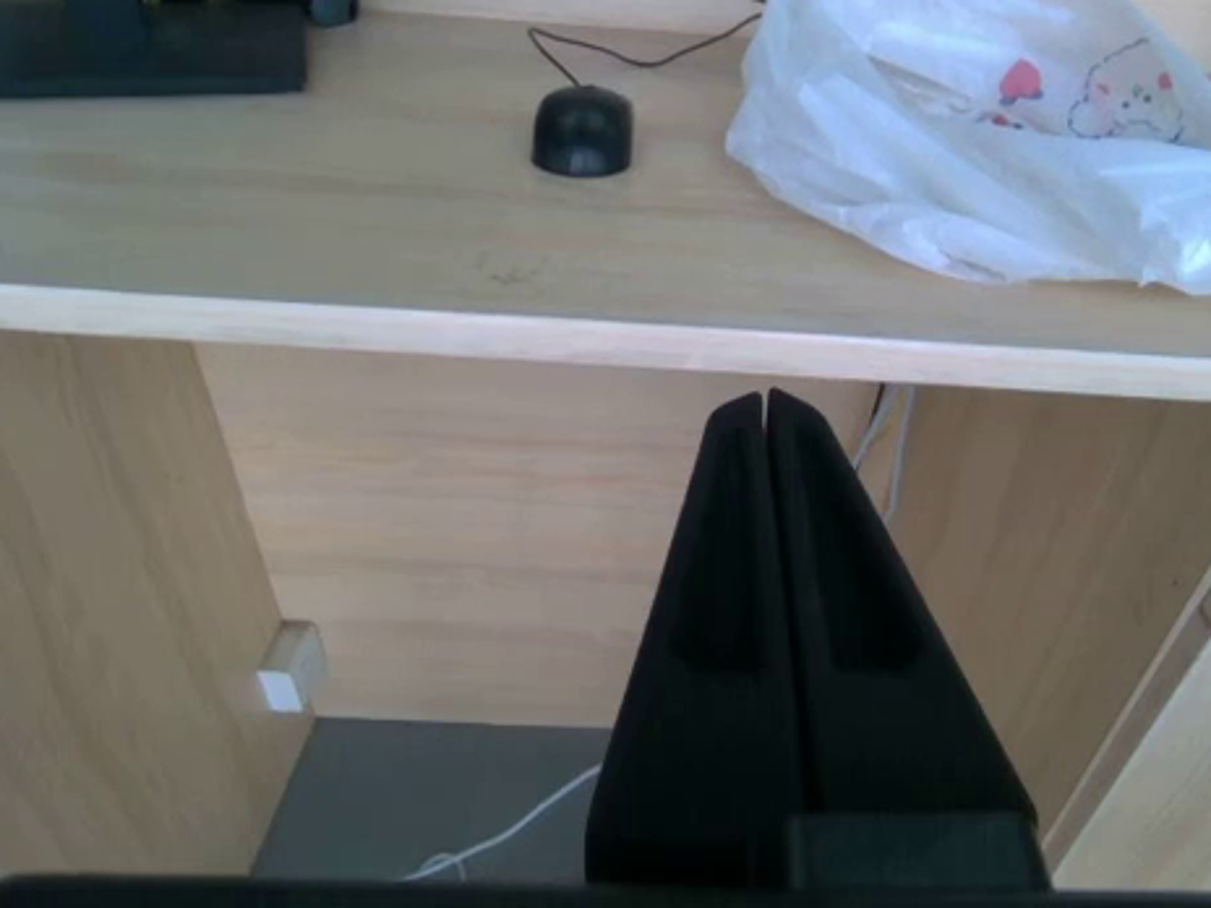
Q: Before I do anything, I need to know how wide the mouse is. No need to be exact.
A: 5 centimeters
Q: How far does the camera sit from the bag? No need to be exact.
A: 30 centimeters
